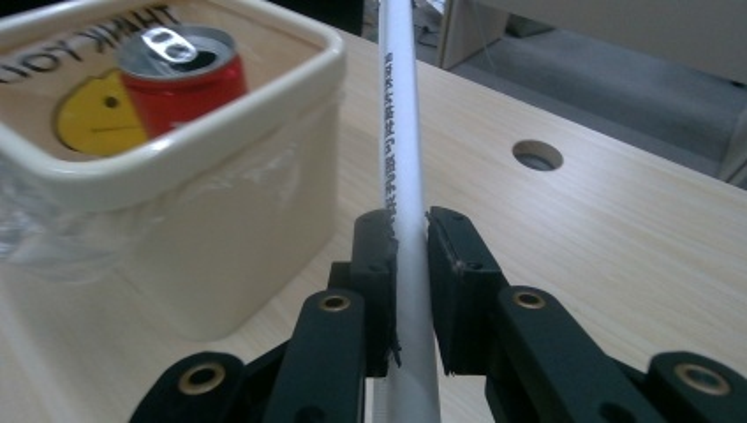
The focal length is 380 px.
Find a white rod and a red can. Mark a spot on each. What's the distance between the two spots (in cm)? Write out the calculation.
White rod: at (400, 131), depth ≈ 13.1 cm
Red can: at (180, 76), depth ≈ 16.5 cm
Difference in the image plane ≈ 9.8 cm
Depth difference = 16.5 - 13.1 = 3.4 cm
Straight-line distance = sqrt(difference in the image plane^2 + depth difference^2) = sqrt(9.8^2 + 3.4^2) = 10.4 cm
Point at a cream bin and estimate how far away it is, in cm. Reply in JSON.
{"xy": [265, 159], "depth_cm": 17.8}
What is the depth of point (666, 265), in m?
0.294
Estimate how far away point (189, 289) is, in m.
0.196
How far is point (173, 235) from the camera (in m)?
0.163
